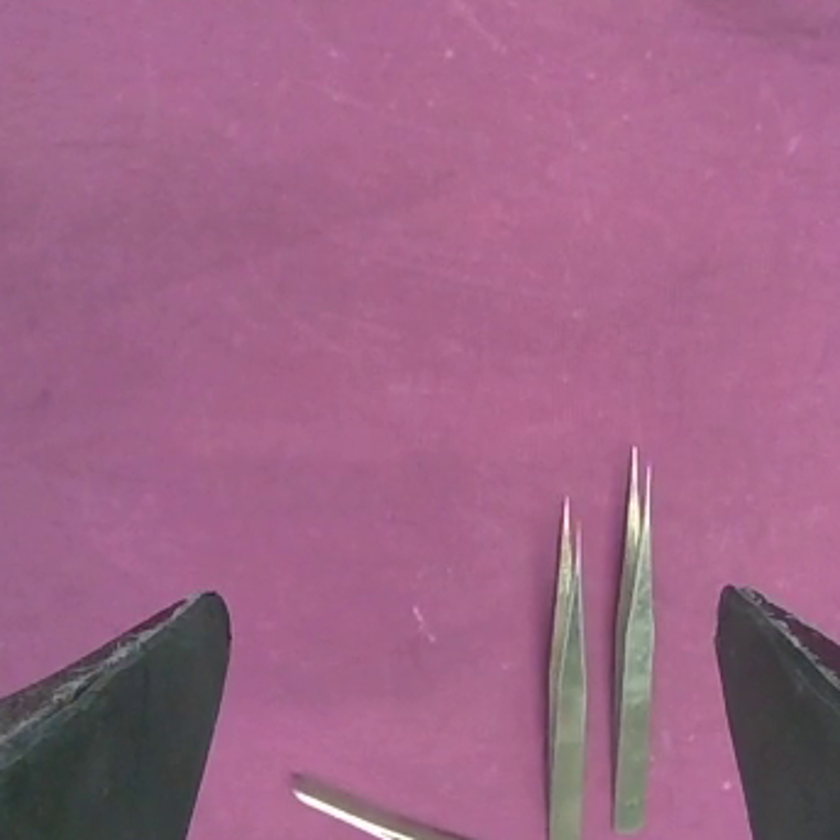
Input: How far apart sideways are the gripper tips and the tweezers @ <638, 621>, and in what direction (cm)? Format: JSON Count left as positive.
Output: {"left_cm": -4.2}
Input: State whether the cloth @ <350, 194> appears left or right of the gripper. Format: JSON
Output: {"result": "left"}
Input: How deep is the tweezers @ <638, 621> relative to the fingertips, in the gripper's pointing direction (cm)? Format: JSON
Output: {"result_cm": 7.1}
Input: In the direction the gripper is pointing, how far off is the cloth (cm)? Format: JSON
Output: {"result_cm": 12.7}
